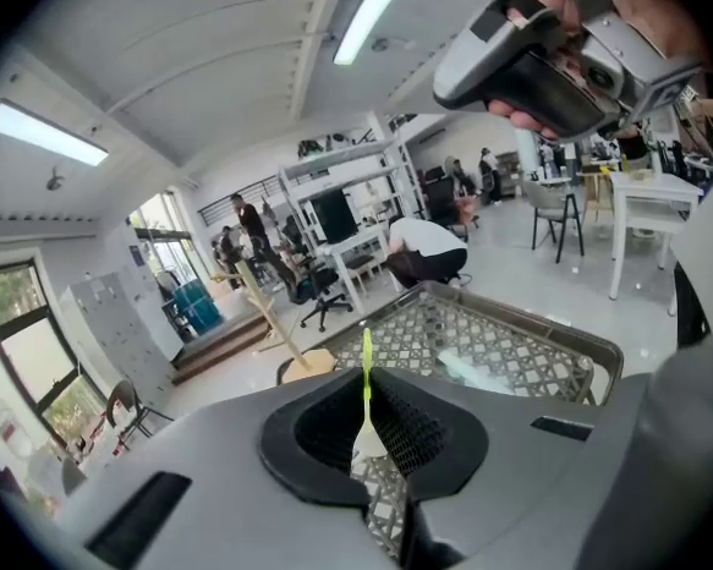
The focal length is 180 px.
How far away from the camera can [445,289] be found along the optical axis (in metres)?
0.594

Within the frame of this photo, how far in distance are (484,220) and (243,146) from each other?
170.98 inches

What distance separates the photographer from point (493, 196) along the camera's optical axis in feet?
12.948

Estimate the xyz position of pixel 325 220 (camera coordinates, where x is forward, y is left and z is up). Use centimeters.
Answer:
(164.1, 28.5, 59.5)

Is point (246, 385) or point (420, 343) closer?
point (420, 343)

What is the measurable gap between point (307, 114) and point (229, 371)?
3679mm

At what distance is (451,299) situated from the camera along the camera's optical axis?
1.858ft

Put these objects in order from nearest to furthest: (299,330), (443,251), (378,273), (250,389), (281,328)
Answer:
(281,328) < (443,251) < (250,389) < (299,330) < (378,273)

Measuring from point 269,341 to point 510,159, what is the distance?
21.113ft

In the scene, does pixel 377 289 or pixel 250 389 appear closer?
pixel 250 389

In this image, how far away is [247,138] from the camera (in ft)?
6.579

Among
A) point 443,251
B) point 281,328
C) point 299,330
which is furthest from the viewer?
point 299,330

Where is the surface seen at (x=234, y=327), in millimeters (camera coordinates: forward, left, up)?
(2442, 1813, -637)

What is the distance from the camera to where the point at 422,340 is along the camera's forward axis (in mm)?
458

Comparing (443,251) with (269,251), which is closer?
(443,251)

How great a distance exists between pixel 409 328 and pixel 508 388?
0.973ft

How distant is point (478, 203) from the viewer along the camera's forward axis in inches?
167.54

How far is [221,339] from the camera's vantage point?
7.506 feet

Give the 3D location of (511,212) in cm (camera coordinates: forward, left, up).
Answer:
(291.3, -315.6, 146.2)

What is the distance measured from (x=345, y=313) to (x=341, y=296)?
0.316 meters

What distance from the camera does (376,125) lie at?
101.17 inches

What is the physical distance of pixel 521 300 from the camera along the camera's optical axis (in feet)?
3.852

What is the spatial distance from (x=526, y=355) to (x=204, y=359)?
3.134 metres
